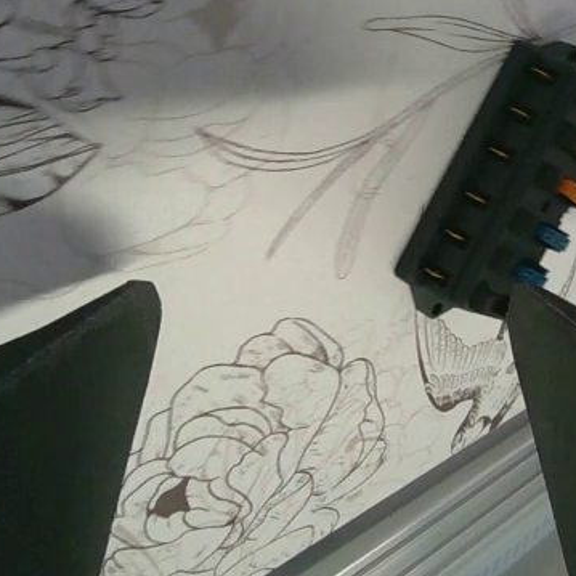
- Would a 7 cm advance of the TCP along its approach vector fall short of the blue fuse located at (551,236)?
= no
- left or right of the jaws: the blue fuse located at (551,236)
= right
